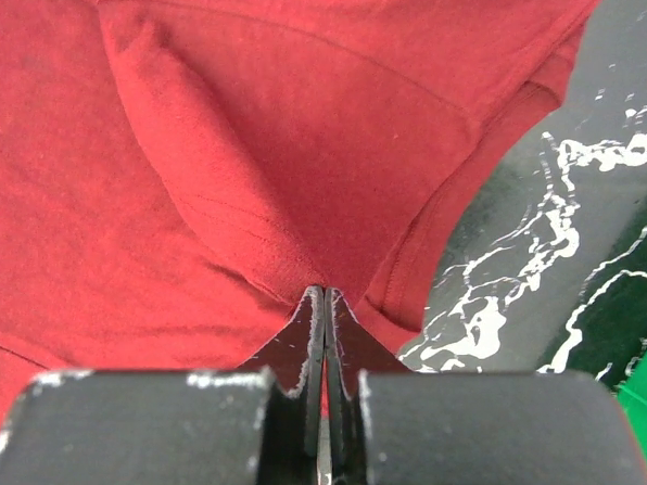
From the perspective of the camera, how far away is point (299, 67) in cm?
23.4

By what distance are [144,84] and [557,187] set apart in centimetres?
24.3

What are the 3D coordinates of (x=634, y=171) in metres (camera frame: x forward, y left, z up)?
(0.255, -0.191, 0.043)

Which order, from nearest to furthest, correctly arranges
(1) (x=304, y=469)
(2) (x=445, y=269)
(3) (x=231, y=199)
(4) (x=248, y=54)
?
(1) (x=304, y=469), (3) (x=231, y=199), (4) (x=248, y=54), (2) (x=445, y=269)

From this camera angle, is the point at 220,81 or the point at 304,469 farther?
the point at 220,81

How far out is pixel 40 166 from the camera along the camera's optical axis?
0.809 feet

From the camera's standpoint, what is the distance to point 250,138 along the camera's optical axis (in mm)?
244

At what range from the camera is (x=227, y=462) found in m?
0.030

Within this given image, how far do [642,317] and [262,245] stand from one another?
0.815 feet

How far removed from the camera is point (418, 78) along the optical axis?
0.769ft

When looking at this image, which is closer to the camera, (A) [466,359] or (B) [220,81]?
(B) [220,81]

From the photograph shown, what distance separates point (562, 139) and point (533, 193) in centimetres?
3.6

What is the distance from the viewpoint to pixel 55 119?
242mm

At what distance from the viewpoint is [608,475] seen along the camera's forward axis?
0.029 m

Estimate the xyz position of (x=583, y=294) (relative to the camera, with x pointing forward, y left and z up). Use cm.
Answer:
(26.6, -16.5, -3.3)

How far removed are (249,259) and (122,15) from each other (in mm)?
149

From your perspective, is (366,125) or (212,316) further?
(212,316)

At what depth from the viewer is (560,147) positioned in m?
0.252

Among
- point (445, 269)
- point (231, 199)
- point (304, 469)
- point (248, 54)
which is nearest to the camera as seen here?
point (304, 469)

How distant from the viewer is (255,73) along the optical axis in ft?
0.773

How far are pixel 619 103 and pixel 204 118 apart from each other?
0.789 ft

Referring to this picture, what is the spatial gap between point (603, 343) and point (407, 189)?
0.546ft

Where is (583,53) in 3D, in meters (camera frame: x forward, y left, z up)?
(0.245, -0.152, 0.111)
